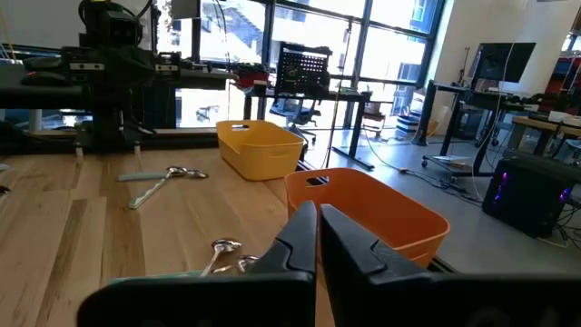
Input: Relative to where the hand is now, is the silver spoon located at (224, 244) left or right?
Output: left
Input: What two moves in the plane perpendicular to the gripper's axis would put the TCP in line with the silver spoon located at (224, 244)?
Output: 10 cm to the left and 18 cm down
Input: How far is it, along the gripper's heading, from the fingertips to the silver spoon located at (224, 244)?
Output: around 22 cm
